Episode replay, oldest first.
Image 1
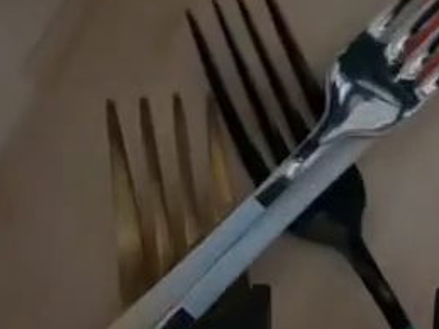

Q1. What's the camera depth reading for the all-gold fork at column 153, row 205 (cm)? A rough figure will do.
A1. Approx. 12 cm

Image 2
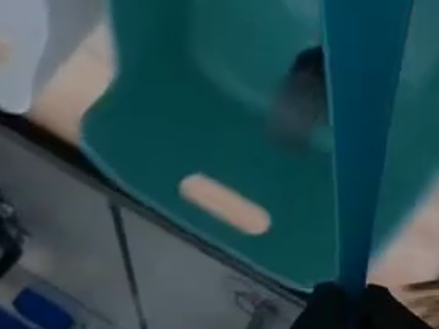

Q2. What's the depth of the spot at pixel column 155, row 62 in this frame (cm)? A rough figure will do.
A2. Approx. 29 cm

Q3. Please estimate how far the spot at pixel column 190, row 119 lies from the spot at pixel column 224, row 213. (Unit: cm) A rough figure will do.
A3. Approx. 5 cm

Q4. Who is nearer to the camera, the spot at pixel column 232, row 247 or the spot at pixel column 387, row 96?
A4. The spot at pixel column 387, row 96

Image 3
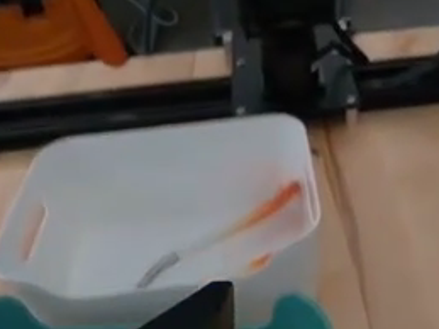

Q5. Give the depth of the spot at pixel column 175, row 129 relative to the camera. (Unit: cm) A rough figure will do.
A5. Approx. 41 cm

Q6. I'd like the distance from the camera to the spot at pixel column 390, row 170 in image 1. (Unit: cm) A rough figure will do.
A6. Approx. 12 cm

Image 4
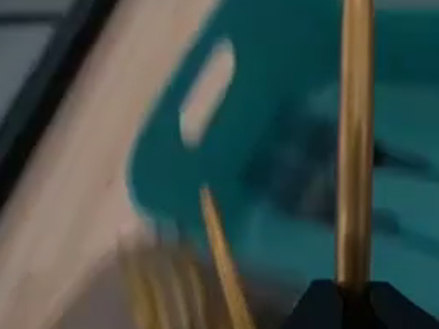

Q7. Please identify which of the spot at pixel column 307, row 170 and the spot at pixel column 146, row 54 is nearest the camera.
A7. The spot at pixel column 307, row 170

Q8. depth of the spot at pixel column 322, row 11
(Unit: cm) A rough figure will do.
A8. Approx. 25 cm

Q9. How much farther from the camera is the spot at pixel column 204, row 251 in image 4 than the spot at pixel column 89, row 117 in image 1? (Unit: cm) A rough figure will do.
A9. 4 cm

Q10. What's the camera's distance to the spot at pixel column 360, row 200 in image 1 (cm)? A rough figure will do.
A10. Approx. 11 cm

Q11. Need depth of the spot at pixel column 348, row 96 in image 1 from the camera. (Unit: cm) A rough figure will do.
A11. Approx. 11 cm

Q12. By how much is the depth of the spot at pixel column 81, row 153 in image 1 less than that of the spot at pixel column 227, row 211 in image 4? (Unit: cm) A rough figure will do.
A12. 13 cm

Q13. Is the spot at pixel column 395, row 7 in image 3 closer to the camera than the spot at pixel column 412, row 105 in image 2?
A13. No

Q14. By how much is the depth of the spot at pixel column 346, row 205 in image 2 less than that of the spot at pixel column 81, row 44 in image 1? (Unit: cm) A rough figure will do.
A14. 3 cm

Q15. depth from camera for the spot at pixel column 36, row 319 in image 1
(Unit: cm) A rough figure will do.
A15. Approx. 12 cm

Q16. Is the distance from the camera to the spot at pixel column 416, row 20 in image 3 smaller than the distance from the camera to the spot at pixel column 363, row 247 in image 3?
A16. No

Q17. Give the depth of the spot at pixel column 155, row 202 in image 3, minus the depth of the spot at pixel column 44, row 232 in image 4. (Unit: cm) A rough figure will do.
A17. 13 cm

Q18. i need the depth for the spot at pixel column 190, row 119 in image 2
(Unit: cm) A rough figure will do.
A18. Approx. 29 cm

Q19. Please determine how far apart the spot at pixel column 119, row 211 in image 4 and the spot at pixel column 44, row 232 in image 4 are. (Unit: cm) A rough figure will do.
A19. Approx. 4 cm

